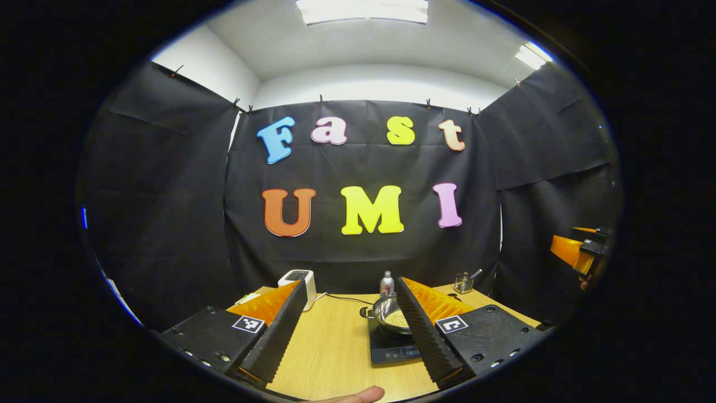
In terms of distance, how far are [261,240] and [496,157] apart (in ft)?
5.516

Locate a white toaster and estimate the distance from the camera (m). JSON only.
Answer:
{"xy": [310, 286], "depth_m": 0.671}

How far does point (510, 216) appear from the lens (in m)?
0.821

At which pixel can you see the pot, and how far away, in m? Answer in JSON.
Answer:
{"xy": [391, 319], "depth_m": 0.460}

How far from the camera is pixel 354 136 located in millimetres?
1075

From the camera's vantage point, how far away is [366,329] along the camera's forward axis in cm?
47.4

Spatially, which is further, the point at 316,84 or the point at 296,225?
the point at 316,84

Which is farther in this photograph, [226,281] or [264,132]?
[264,132]

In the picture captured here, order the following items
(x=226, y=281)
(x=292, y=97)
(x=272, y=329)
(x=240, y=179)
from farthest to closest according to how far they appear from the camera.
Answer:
(x=292, y=97), (x=240, y=179), (x=226, y=281), (x=272, y=329)

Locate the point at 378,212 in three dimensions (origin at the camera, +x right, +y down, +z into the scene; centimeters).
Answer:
(11.9, 5.0, 98.7)

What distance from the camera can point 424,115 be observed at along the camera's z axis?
1.152m

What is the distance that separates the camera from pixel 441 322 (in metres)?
0.064

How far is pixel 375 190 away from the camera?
1.017 m

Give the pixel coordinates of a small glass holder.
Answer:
[462, 282]

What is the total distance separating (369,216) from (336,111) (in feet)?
2.810

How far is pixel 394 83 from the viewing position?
1391 millimetres

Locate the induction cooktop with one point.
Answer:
[391, 350]

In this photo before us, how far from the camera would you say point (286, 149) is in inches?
40.35

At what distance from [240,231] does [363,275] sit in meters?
0.764

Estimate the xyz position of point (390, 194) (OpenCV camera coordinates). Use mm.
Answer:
(194, -65, 1017)

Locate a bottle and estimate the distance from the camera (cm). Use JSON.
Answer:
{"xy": [386, 283], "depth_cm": 65.7}

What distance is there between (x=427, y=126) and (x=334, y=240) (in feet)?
3.603
